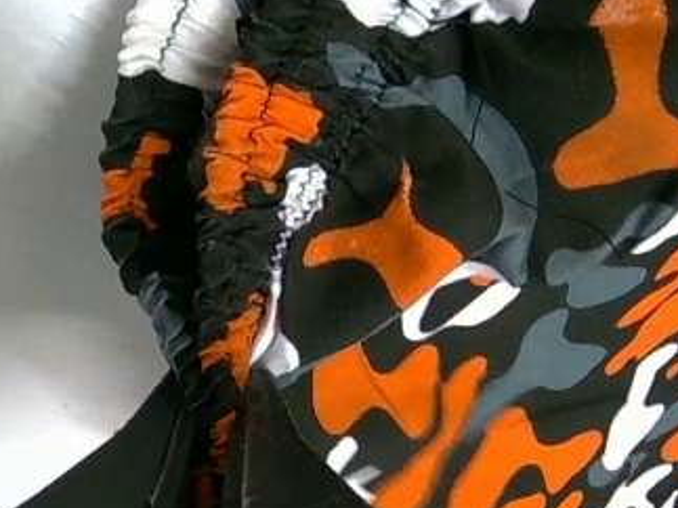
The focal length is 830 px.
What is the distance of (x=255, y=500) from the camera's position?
0.084 meters

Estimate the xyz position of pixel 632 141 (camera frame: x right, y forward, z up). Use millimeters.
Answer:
(55, 163, 21)

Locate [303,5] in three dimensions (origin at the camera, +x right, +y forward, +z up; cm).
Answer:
(-0.5, 11.9, 3.5)

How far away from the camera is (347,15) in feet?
0.400

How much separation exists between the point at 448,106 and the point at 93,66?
5.9 centimetres

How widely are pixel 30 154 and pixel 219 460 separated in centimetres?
6.5

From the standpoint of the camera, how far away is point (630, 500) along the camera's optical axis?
0.328 meters

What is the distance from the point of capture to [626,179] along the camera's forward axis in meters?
0.171

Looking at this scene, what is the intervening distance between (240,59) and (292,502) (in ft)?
0.219

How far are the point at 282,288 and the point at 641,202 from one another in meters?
0.079

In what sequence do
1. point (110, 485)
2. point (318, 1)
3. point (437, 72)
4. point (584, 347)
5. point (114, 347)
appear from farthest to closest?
1. point (584, 347)
2. point (114, 347)
3. point (437, 72)
4. point (318, 1)
5. point (110, 485)

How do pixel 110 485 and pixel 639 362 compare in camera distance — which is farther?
pixel 639 362

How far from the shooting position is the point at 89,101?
131mm

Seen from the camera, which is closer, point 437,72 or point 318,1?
point 318,1

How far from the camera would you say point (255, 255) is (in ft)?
0.434

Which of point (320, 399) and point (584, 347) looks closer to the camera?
point (320, 399)

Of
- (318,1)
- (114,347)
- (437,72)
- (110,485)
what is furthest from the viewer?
(114,347)

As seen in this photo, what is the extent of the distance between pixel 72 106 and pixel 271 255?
1.58 inches

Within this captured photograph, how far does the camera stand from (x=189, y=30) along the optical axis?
0.121m

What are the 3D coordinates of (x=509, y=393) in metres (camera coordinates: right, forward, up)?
(0.045, 0.224, -0.038)

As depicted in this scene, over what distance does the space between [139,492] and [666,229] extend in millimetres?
149

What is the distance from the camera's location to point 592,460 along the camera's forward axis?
28.3 cm

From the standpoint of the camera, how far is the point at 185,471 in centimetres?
9.4
